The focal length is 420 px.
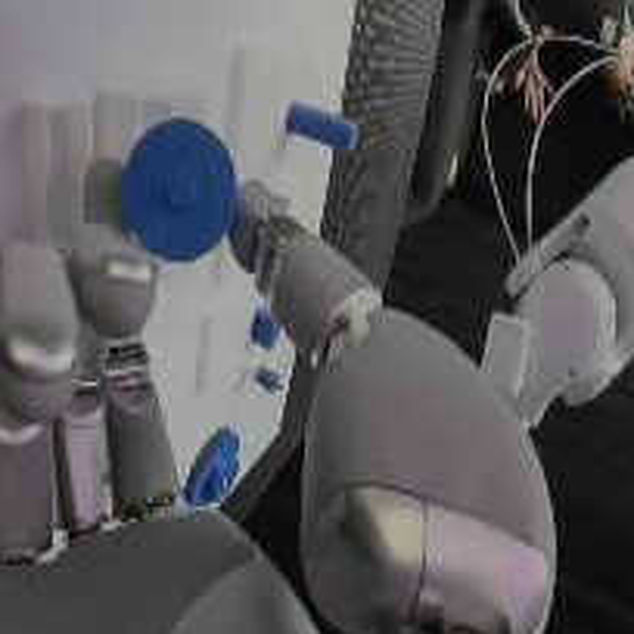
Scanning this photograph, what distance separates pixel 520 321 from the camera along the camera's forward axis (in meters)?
0.300

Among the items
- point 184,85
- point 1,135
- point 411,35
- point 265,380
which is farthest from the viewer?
point 411,35

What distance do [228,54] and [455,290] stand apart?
182.8 centimetres

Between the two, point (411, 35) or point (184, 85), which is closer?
point (184, 85)

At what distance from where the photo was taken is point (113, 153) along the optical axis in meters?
0.139

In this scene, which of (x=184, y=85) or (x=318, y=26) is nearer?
(x=184, y=85)

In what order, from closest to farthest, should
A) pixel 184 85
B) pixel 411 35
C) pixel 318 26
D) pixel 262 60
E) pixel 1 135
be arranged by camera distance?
pixel 1 135, pixel 184 85, pixel 262 60, pixel 318 26, pixel 411 35

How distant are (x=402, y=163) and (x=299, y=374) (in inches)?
12.51

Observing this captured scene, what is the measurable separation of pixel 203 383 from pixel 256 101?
15.1 cm

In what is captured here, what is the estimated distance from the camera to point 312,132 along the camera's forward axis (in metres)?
0.238

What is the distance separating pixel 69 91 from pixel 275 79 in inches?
5.24

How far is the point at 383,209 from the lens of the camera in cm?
59.5

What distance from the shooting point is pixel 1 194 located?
102 mm

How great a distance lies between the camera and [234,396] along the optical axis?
32.7 centimetres

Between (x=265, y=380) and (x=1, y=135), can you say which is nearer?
(x=1, y=135)

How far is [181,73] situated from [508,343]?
0.257m

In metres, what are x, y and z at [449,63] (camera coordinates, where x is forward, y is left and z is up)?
(1.298, -0.475, 0.652)

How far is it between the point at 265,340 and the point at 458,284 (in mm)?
1783

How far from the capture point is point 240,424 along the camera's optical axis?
14.16 inches

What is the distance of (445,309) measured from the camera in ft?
5.868

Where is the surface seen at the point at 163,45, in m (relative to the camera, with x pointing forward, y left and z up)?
(0.144, 0.058, 0.088)

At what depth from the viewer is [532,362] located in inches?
12.06

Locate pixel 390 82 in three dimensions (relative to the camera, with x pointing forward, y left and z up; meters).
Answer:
(0.449, -0.092, 0.208)
